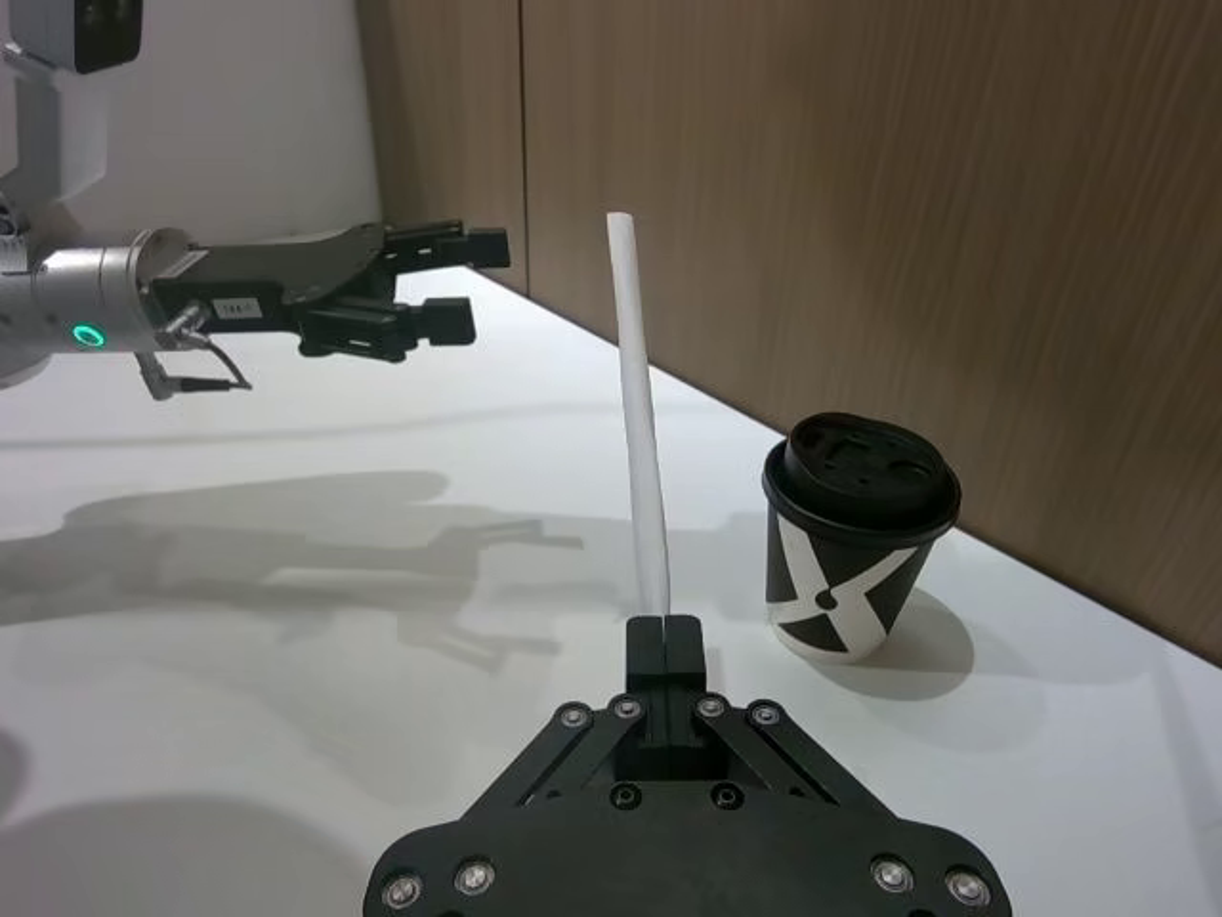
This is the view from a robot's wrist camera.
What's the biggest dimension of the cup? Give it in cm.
12.2

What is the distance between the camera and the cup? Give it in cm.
32.3

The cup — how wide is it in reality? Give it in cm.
8.1

